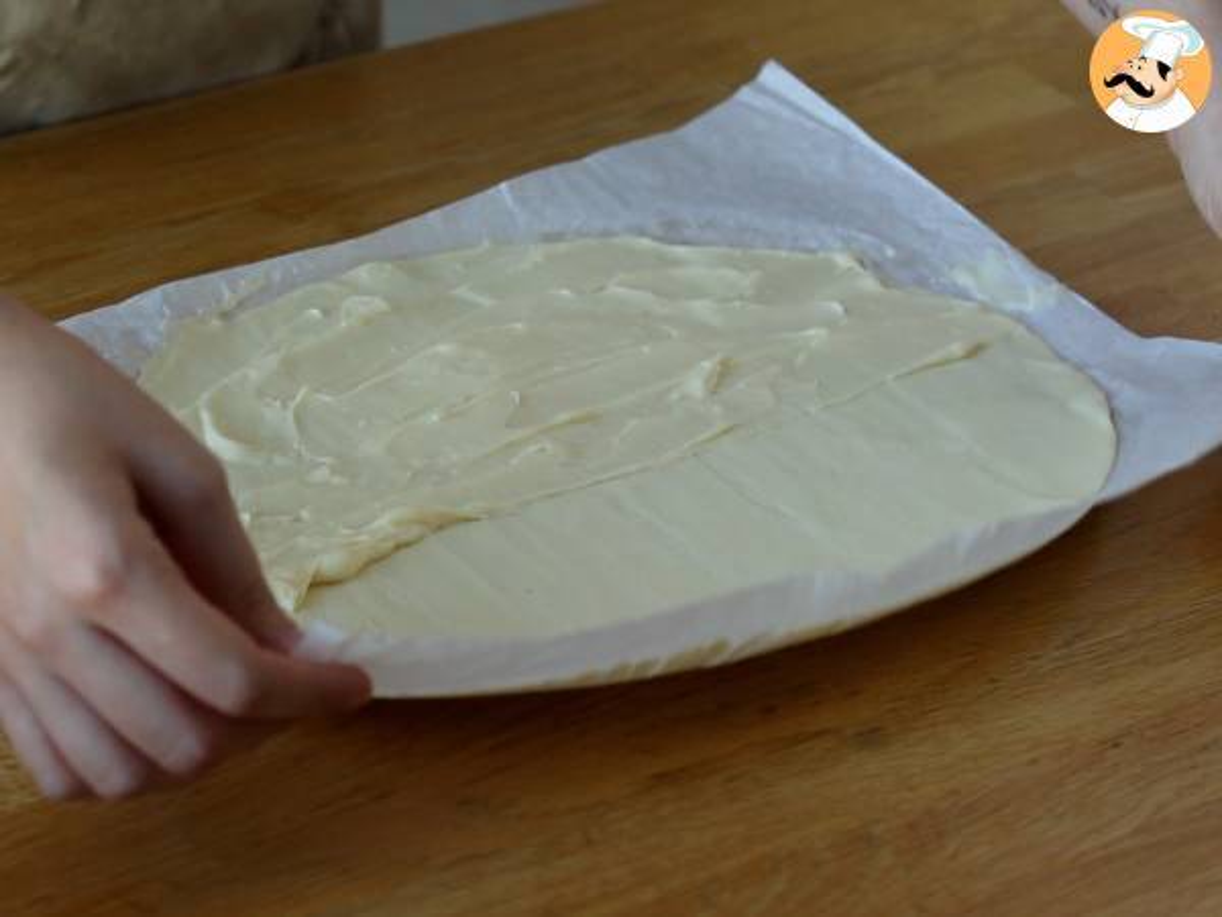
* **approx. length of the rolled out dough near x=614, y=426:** 29 centimeters
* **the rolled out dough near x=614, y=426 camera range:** 91 centimeters
